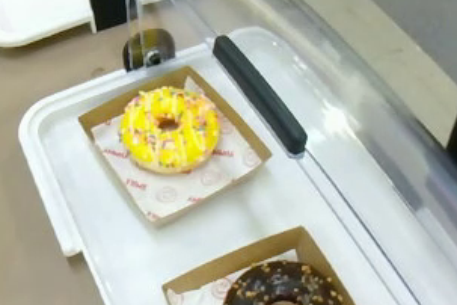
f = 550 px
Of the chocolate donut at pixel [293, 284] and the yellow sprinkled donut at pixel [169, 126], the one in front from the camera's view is the chocolate donut.
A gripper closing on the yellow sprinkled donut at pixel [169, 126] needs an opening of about 9.3 cm.
